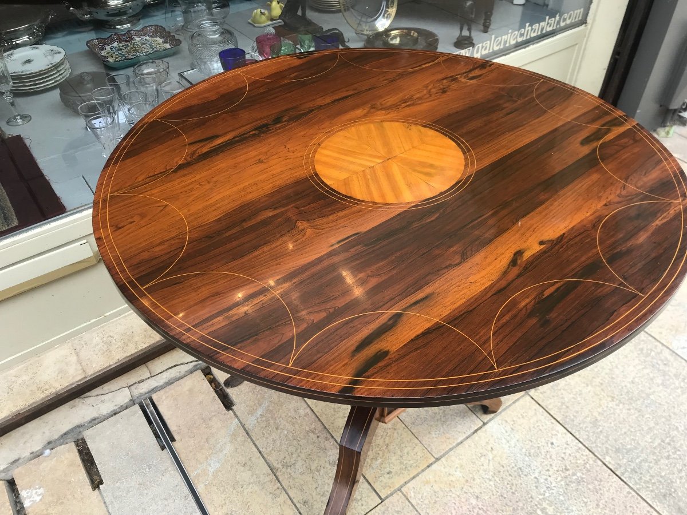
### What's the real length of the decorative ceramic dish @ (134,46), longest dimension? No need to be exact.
~0.3 metres.

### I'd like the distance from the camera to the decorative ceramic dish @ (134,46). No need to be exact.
~2.5 metres.

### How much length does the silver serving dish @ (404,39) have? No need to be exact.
~0.3 metres.

